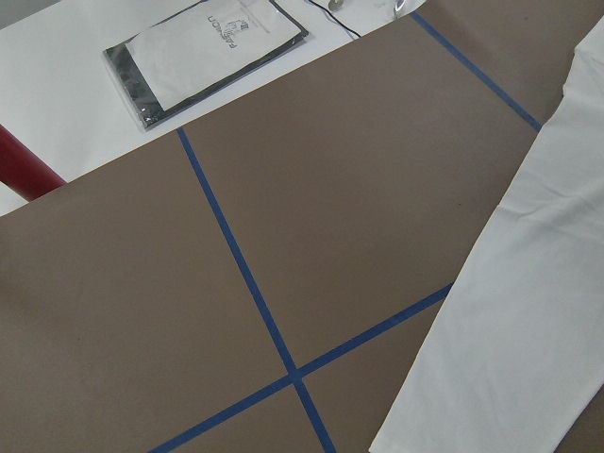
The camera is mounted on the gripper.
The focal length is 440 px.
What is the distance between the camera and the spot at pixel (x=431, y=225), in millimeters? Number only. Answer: 507
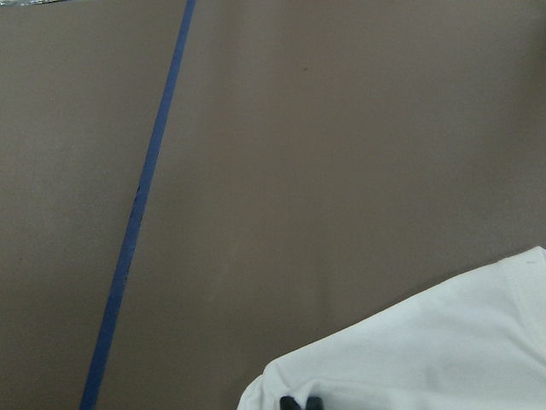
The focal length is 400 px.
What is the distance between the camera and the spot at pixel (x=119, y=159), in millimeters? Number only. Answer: 324
